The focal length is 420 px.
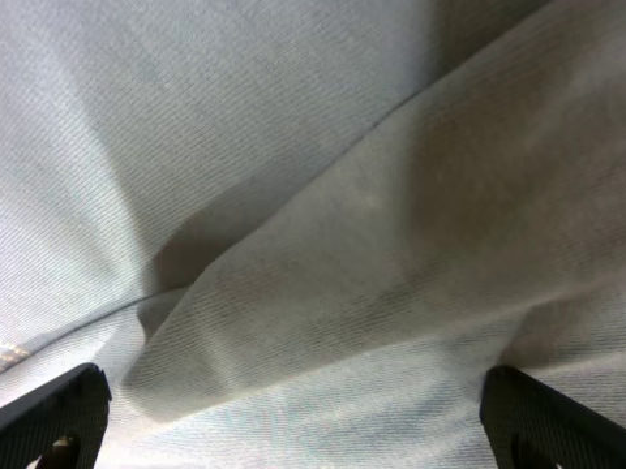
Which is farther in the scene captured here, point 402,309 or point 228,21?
point 402,309

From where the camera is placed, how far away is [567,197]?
7.0 cm

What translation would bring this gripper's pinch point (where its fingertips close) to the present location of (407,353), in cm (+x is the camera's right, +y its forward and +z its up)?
(2.6, 0.3, 0.7)

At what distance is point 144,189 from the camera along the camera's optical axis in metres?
0.09

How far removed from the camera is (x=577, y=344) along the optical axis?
8.6cm

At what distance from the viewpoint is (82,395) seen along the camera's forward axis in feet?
0.27

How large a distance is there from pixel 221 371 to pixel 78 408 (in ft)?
0.10

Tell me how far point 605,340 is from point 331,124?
68 millimetres

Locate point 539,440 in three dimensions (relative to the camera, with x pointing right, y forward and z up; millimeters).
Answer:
(40, 76, -37)

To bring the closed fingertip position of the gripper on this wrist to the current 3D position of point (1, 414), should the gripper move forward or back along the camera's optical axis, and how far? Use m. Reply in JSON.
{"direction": "back", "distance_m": 0.029}

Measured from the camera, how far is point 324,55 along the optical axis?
0.06 meters

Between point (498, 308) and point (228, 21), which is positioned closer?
point (228, 21)

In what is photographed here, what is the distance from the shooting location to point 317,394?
0.11m

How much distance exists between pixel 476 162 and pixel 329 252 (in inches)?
1.20

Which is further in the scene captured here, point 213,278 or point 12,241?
point 12,241

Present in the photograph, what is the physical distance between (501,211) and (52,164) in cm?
9.1

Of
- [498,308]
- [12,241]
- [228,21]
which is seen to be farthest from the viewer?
[12,241]

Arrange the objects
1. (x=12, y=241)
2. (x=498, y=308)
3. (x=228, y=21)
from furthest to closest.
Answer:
(x=12, y=241) > (x=498, y=308) > (x=228, y=21)

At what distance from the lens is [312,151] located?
74 mm

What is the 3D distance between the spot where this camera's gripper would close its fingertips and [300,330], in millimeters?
16

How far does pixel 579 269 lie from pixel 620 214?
0.038ft

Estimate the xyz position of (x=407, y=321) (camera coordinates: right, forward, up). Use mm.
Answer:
(19, 86, -17)

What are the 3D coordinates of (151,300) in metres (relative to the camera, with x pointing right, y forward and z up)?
(-0.043, 0.110, -0.017)

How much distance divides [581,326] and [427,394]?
37 millimetres

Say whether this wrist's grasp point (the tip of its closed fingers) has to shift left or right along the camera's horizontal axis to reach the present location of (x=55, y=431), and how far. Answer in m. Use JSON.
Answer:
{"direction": "left", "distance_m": 0.042}

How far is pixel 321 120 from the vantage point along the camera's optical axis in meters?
0.07

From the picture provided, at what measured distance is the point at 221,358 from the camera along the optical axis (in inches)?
3.65
